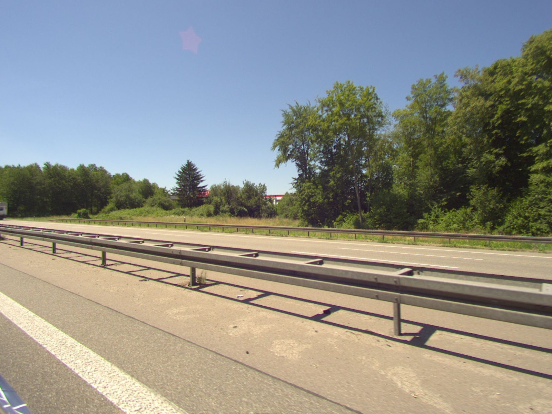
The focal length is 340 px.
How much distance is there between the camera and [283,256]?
40.0 ft

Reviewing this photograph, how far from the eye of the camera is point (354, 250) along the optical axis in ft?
51.5

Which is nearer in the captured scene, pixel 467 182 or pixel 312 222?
pixel 467 182

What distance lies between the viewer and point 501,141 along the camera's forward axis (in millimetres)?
39709

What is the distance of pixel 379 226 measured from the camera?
135 feet

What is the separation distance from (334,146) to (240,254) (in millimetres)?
41192

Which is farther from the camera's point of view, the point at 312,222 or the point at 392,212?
the point at 312,222

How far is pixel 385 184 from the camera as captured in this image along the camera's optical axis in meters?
52.3

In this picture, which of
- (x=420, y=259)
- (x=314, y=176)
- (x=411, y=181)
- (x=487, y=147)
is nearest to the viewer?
(x=420, y=259)

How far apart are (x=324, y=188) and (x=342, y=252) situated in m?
33.6

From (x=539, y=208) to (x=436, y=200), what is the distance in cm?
999

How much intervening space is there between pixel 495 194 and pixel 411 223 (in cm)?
882

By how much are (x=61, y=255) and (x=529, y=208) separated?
122ft

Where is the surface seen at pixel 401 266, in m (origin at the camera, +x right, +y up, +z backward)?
(3.62, -1.66, -10.06)

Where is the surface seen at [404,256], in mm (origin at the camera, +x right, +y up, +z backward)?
(4837, -1813, -13161)

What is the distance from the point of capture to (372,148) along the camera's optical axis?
41979 mm

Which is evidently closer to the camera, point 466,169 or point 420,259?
point 420,259

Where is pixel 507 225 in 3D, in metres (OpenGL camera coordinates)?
(21.30, -1.65, -32.42)

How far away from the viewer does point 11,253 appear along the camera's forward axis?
1197 centimetres

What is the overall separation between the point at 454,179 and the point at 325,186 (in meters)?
15.2

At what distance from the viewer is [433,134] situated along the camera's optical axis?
40026mm

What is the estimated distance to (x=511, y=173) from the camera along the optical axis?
1545 inches

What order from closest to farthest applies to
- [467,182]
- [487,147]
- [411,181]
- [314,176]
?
[487,147] → [467,182] → [411,181] → [314,176]
